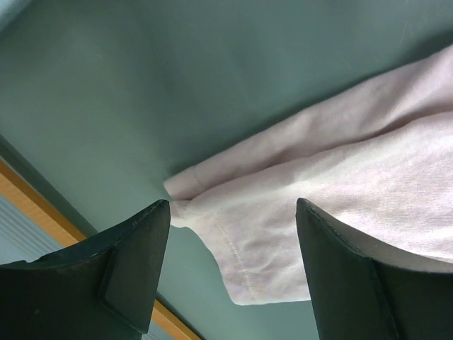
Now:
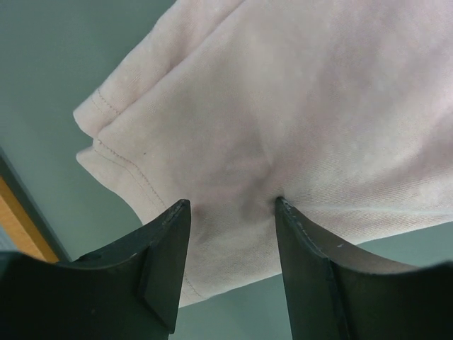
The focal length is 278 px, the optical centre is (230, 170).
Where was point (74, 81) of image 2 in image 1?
[154, 171]
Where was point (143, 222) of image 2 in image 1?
[219, 264]
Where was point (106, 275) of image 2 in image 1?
on the gripper
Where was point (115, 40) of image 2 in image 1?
[197, 147]
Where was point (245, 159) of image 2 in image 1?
hidden
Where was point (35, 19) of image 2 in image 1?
[113, 124]
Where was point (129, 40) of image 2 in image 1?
[210, 149]
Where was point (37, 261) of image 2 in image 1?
on the gripper
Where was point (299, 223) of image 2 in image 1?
on the gripper
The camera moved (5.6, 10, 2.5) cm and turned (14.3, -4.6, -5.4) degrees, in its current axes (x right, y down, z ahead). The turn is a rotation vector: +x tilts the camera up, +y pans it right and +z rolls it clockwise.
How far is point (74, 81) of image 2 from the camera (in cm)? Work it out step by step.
In image 1: (154, 171)
Lens distortion: small
With the camera's turn undone = (154, 171) rotated by (-14.3, 4.6, 5.4) degrees = (173, 235)
Parallax in y = 235 - 81 = 154 px
Pixels from centre = 235 - 170 = 65 px
Depth = (focal length * move down - pixels from centre * move ahead) / parallax = (278 * 10 - 65 * 2.5) / 154 = (2780 - 162.5) / 154 = 2617.5 / 154 = 17.0 cm
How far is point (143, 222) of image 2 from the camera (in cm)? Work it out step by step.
In image 1: (219, 264)
Lens distortion: small
With the camera's turn undone = (219, 264) rotated by (-14.3, 4.6, 5.4) degrees = (228, 350)
Parallax in y = 350 - 222 = 128 px
Pixels from centre = 350 - 170 = 180 px
Depth = (focal length * move down - pixels from centre * move ahead) / parallax = (278 * 10 - 180 * 2.5) / 128 = (2780 - 450) / 128 = 2330 / 128 = 18.2 cm
